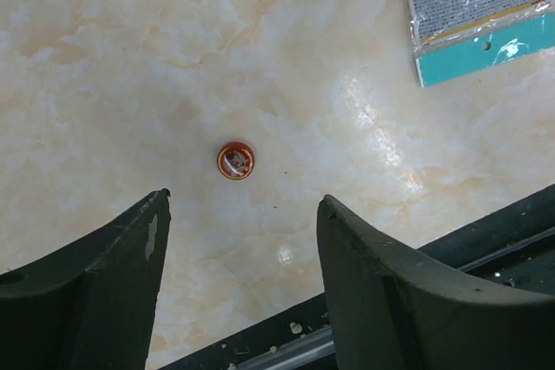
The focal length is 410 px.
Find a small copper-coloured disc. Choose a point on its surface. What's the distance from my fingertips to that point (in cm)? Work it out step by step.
Where the fingertips would meet: pixel (239, 205), depth ≈ 14.9 cm
Small copper-coloured disc: pixel (236, 156), depth ≈ 28.1 cm
Ahead = object depth - fingertip depth = 28.1 - 14.9 = 13.2 cm
Right of the fingertips ≈ -0.2 cm
Down from the fingertips ≈ -1.6 cm
Total distance = √(ahead² + right² + down²) = √(13.2² + (-0.2)² + (-1.6)²) = 13.3 cm
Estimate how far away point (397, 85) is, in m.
0.255
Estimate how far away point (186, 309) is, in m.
0.334
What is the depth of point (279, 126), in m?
0.275
